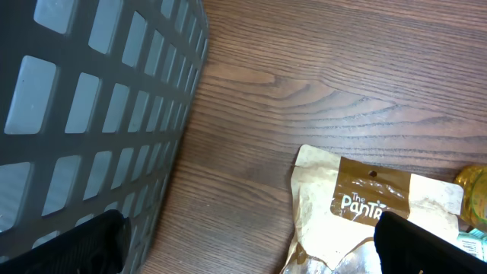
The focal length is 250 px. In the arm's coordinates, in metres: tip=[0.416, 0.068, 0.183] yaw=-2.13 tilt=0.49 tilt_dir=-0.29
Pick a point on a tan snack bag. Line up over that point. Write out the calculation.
Tan snack bag: at (365, 205)
Spot straight below the gripper: (266, 170)
Offset right in the image ≈ 0.095 m
Offset up in the image ≈ -0.027 m
Image right, in the arm's axes = (cos(yaw), sin(yaw)) = (cos(-2.13), sin(-2.13)) = (-0.531, -0.848)
Image up, in the arm's axes = (-sin(yaw), cos(yaw)) = (0.848, -0.531)
Move = offset right * image right + offset up * image up = 0.095 * (-0.531, -0.848) + (-0.027) * (0.848, -0.531) = (-0.073, -0.066) m
Target = tip + move = (0.416, 0.068) + (-0.073, -0.066) = (0.343, 0.002) m
Length of the move = sqrt((-0.073)^2 + (-0.066)^2) = 0.098 m
Lined up before moving (within 0.02 m)? 0.098 >= 0.02, so no
